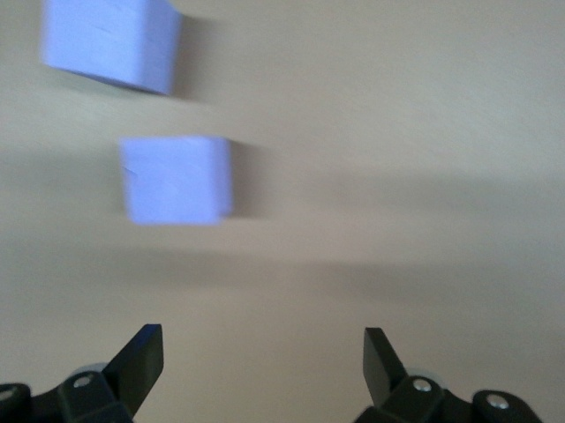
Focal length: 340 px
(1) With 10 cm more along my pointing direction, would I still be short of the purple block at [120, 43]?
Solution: No
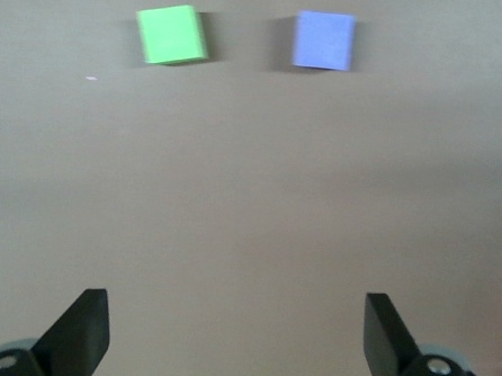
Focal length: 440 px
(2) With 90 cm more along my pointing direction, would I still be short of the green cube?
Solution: No
